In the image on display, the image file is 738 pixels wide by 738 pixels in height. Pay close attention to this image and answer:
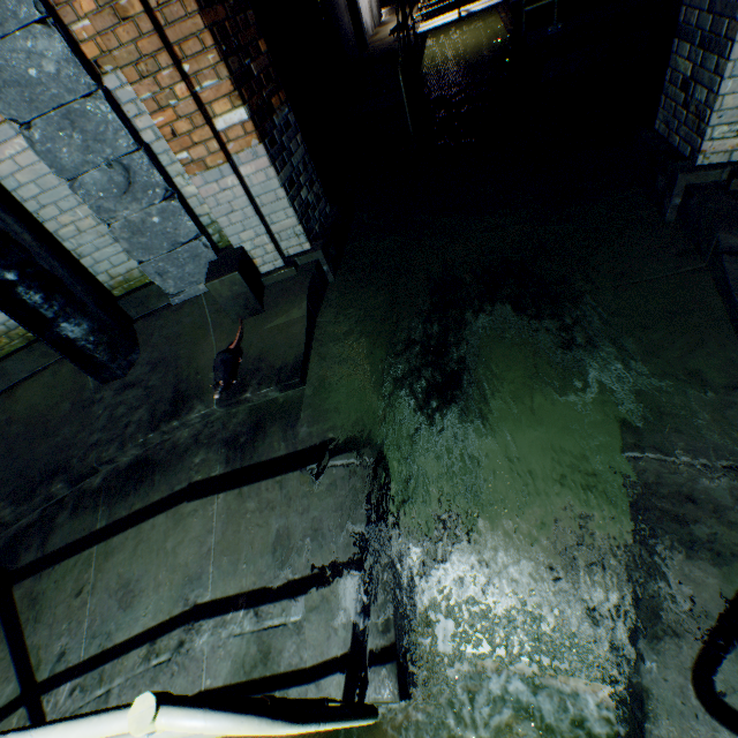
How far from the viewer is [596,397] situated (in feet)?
8.05

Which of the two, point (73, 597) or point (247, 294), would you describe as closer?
point (73, 597)

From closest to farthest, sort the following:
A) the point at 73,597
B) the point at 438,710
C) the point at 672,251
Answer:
1. the point at 73,597
2. the point at 672,251
3. the point at 438,710

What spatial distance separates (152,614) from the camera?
221 centimetres

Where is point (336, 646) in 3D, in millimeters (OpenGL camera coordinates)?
(-165, -1390, -1850)

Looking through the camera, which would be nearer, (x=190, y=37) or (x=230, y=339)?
(x=190, y=37)

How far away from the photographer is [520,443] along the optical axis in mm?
2416

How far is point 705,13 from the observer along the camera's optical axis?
2492mm

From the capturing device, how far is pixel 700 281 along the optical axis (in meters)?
2.56

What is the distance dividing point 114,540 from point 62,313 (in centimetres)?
189

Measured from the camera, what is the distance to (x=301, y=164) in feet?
12.3

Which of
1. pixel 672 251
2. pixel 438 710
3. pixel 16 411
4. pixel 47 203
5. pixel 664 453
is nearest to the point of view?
pixel 664 453

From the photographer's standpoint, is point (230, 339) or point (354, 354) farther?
point (230, 339)

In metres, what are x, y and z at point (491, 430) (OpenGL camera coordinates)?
(0.84, -0.42, -2.53)

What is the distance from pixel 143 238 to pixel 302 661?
11.2 feet

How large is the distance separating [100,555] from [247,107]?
354 cm

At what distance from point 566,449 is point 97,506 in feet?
11.4

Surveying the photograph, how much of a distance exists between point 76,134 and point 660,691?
459 centimetres

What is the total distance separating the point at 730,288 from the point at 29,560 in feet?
17.0

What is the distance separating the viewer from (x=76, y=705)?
6.57 feet

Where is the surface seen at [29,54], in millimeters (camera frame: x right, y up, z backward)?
(-2180, 2017, -2369)

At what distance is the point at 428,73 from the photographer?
8.98 meters

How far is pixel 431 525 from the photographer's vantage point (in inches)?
93.6
